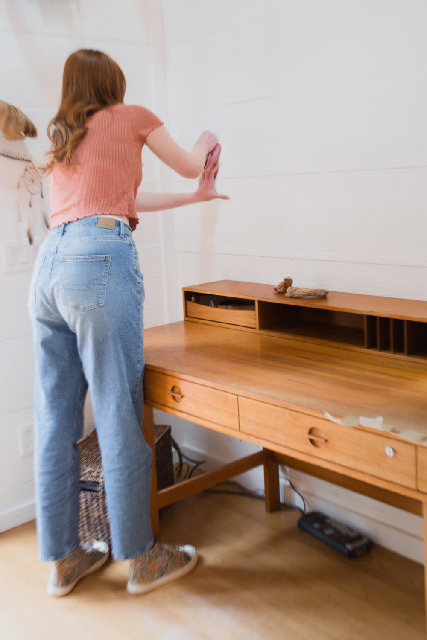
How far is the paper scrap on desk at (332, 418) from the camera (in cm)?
110.9
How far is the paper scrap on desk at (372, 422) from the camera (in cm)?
106.4
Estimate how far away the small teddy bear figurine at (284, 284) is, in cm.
181.5
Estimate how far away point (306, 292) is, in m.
1.68
